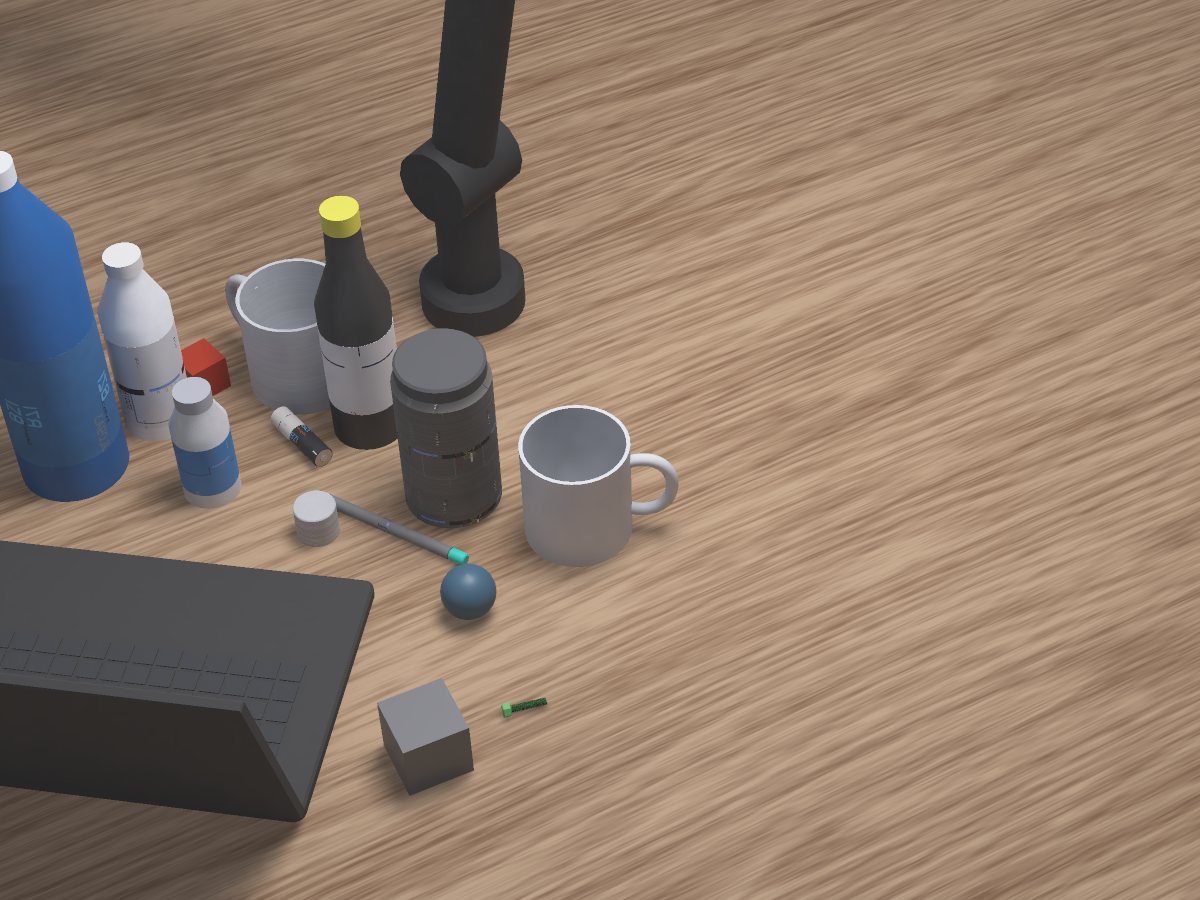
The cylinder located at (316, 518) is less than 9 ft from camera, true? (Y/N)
Y
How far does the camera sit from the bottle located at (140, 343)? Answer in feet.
6
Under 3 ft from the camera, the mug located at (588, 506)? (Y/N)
N
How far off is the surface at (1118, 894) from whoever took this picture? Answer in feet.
5
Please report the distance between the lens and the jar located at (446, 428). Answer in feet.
6
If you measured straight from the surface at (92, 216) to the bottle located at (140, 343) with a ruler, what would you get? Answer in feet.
1
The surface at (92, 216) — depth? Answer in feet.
7
